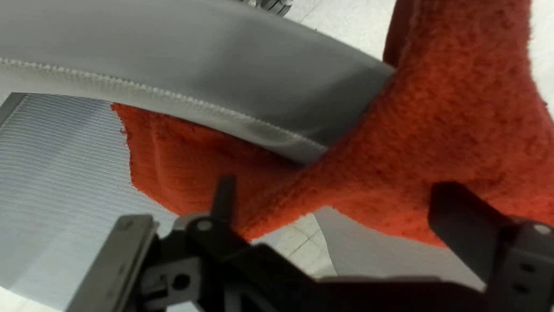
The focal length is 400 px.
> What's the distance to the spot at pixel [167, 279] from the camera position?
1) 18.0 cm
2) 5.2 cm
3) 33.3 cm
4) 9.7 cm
4
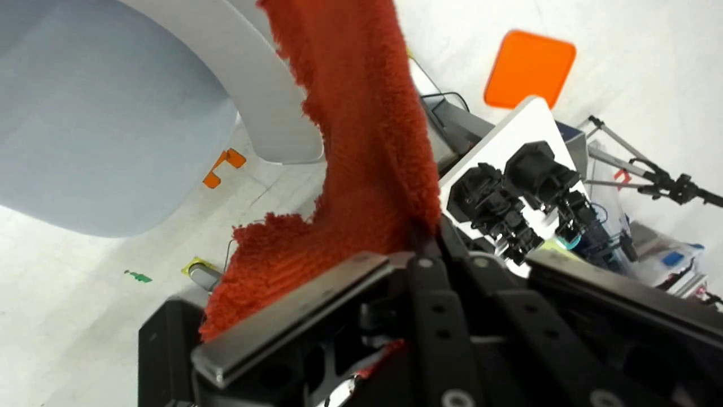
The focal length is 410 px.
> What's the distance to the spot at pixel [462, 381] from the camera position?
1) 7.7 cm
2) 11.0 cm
1
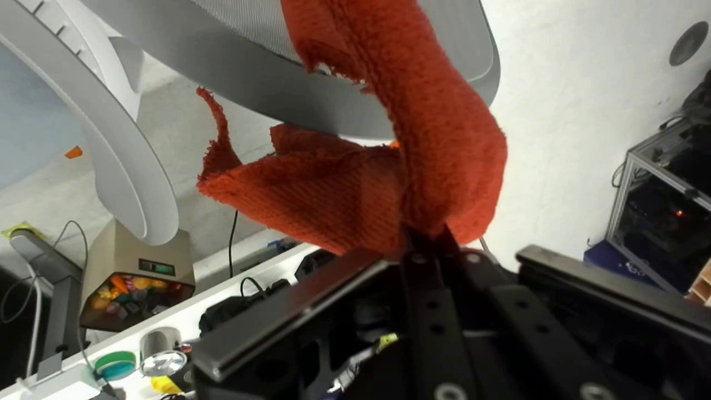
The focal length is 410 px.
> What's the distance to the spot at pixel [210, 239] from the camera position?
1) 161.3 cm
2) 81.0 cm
1
